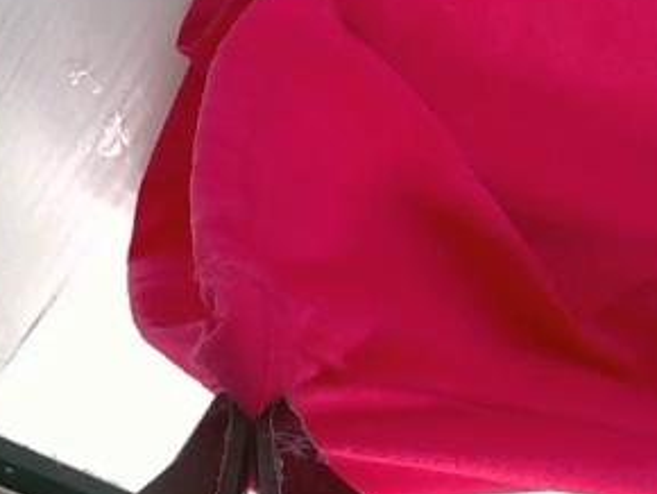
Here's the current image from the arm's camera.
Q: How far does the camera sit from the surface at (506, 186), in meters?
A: 0.255 metres.
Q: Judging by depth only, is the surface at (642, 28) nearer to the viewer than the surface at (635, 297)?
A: Yes.
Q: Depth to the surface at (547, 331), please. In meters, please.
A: 0.269 metres.
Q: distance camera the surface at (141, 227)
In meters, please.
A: 0.249 metres.
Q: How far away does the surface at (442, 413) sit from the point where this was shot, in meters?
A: 0.260 metres.
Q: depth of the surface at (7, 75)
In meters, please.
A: 0.227 metres.
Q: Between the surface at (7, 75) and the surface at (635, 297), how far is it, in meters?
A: 0.194 metres.
